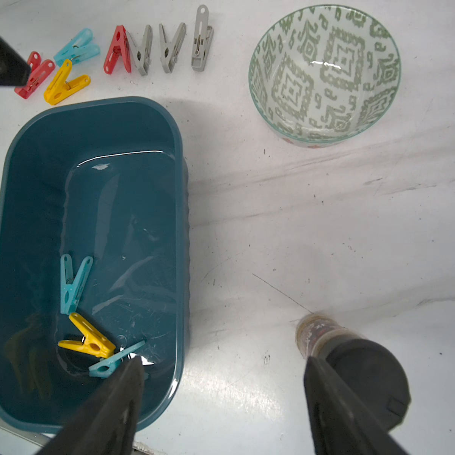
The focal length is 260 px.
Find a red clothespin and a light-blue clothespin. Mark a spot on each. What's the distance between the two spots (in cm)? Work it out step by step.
Red clothespin: pixel (42, 70), depth ≈ 32.1 cm
Light-blue clothespin: pixel (80, 49), depth ≈ 31.7 cm
Difference in the image plane ≈ 5.5 cm
Depth difference = 32.1 − 31.7 = 0.4 cm
Distance = √(difference in the image plane² + depth difference²) = √(5.5² + 0.4²) = 5.5 cm
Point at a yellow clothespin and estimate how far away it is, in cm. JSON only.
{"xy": [95, 345], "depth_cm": 24.7}
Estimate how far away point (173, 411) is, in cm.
23.4
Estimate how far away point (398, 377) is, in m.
0.12
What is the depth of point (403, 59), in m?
0.26
